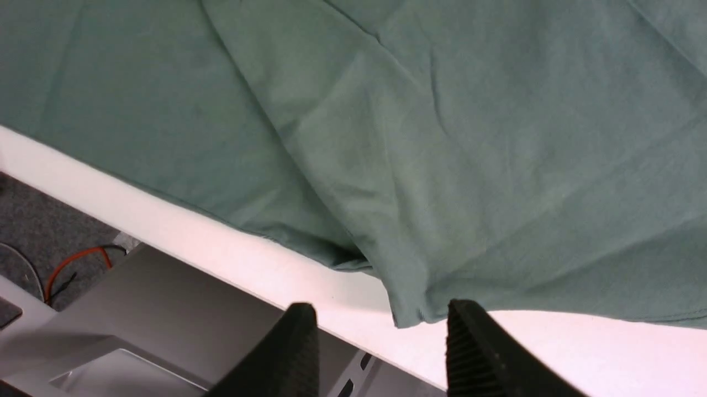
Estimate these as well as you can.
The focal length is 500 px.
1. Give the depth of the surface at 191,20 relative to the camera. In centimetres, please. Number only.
27.1
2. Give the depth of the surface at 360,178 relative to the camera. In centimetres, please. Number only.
25.9
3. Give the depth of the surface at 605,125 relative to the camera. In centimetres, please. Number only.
24.5
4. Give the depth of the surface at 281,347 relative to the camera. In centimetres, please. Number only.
9.2
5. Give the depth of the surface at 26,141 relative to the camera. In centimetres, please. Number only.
30.3
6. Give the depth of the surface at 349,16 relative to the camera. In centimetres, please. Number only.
25.6
